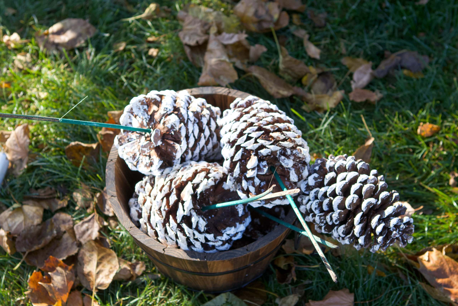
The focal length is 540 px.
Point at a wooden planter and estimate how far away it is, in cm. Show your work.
Location: (193, 261)
Edges: (114, 147), (238, 286)
Apparent size = sqrt((238 - 114)^2 + (286 - 147)^2) = 186 px
True size ≈ 22.3 cm
Distance = focal length * true size / apparent size = 540 * 22.3 / 186 = 64.7 cm
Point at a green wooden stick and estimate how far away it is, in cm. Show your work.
Location: (305, 226)
Edges: (271, 166), (336, 282)
Apparent size = sqrt((336 - 271)^2 + (282 - 166)^2) = 133 px
True size ≈ 13.0 cm
Distance = focal length * true size / apparent size = 540 * 13.0 / 133 = 52.8 cm
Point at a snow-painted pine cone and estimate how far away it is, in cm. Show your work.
Location: (186, 205)
Edges: (134, 194), (248, 223)
Apparent size = sqrt((248 - 134)^2 + (223 - 194)^2) = 118 px
True size ≈ 13.4 cm
Distance = focal length * true size / apparent size = 540 * 13.4 / 118 = 61.3 cm
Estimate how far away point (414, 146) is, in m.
0.855
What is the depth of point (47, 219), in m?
0.813
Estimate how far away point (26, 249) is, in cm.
76.1
